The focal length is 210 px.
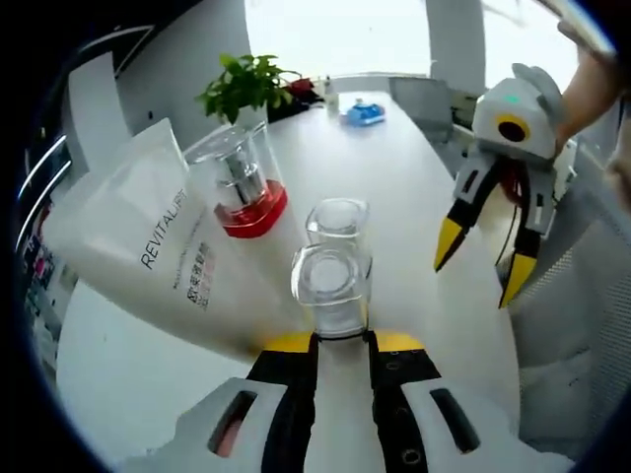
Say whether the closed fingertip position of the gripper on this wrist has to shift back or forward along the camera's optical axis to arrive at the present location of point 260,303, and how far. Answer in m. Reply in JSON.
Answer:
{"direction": "back", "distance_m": 0.032}

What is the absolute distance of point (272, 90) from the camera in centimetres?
60.6

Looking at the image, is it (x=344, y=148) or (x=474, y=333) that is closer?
(x=474, y=333)

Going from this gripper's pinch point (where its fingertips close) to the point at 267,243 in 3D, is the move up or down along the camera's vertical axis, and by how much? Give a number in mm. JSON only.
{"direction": "up", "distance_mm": 50}

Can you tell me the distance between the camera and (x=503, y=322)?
0.150 m

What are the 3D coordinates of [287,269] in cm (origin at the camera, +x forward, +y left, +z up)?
(12.5, 3.0, -1.6)

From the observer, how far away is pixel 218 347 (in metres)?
0.058

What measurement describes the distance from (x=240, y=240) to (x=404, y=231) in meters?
0.204

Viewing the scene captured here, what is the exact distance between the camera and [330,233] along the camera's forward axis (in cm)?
9.3

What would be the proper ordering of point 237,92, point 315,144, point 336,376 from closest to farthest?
1. point 336,376
2. point 315,144
3. point 237,92

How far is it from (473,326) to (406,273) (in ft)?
0.301

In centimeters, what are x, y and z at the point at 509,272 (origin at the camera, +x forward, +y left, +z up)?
(12.7, -14.1, -2.4)

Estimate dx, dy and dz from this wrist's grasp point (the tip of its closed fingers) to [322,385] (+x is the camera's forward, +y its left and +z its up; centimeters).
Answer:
(2.0, 0.9, -6.8)

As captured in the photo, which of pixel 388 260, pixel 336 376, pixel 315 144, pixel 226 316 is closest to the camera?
pixel 226 316

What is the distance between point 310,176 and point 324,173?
1.10 inches

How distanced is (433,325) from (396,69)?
223.0cm

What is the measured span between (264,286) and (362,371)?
113mm

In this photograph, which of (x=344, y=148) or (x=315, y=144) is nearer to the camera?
(x=344, y=148)

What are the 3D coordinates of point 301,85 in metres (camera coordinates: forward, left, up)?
(0.984, 0.214, 0.950)

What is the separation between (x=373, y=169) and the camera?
1.198 feet

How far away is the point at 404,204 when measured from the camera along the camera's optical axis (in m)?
0.287

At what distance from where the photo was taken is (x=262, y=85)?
22.07 inches

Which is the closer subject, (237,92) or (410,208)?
(410,208)

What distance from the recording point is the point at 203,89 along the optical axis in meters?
1.494

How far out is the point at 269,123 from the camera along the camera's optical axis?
79.8 cm

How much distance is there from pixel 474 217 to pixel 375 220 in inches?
5.34

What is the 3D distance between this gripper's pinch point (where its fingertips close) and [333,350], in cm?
6.0
